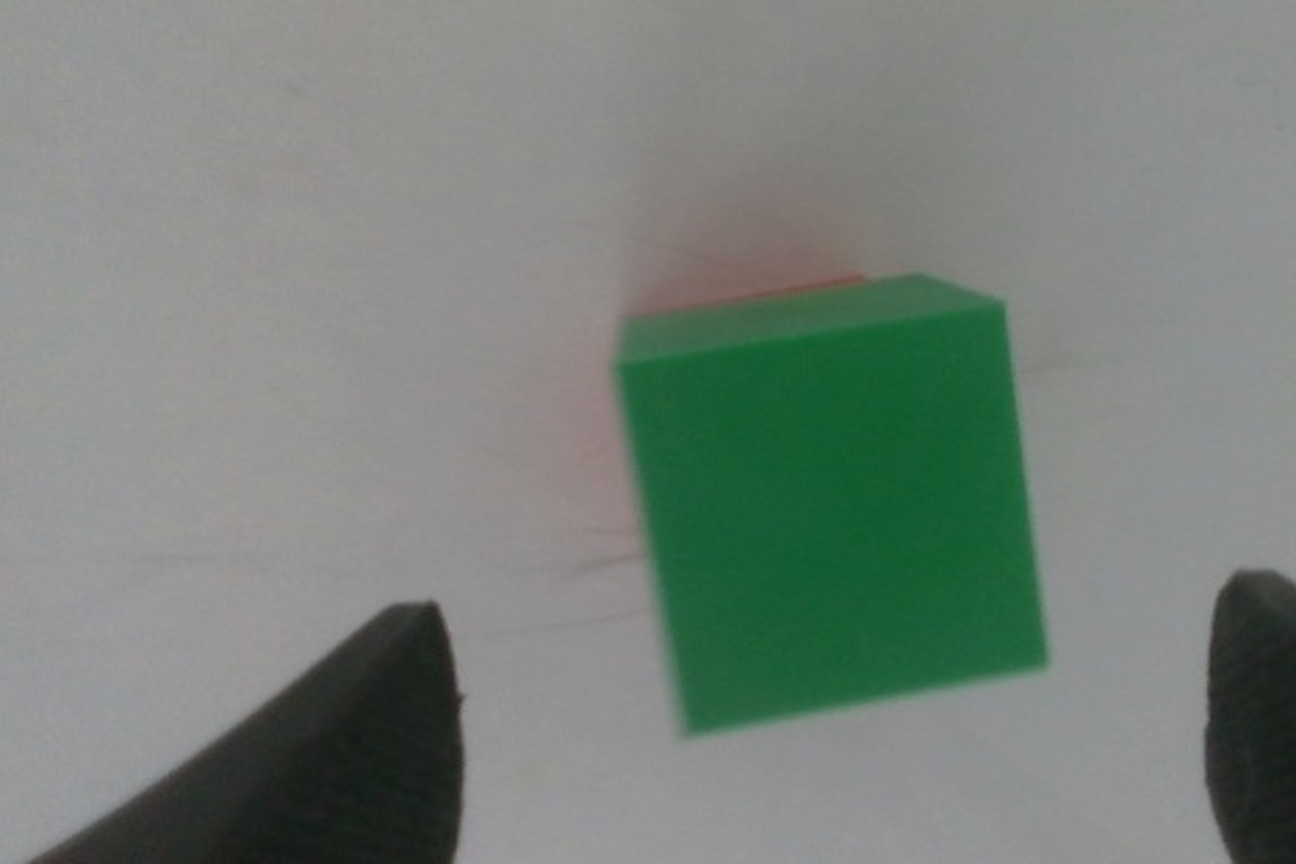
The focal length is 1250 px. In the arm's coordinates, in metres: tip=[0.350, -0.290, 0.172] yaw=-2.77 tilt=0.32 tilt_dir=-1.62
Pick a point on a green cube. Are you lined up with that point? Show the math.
Green cube: at (834, 505)
Spot straight below the gripper: (812, 576)
Error right in the image ~ 0.003 m
Error up in the image ~ 0.008 m
Image right, in the arm's axes = (cos(yaw), sin(yaw)) = (cos(-2.77), sin(-2.77)) = (-0.932, -0.363)
Image up, in the arm's axes = (-sin(yaw), cos(yaw)) = (0.363, -0.932)
Move = error right * image right + error up * image up = 0.003 * (-0.932, -0.363) + 0.008 * (0.363, -0.932) = (0.000, -0.009) m
Goal = tip + move = (0.350, -0.290) + (0.000, -0.009) = (0.350, -0.299) m
Distance to move = sqrt(0.000**2 + (-0.009)**2) = 0.009 m
Lined up (within 0.02 m)? 0.009 < 0.02, so yes
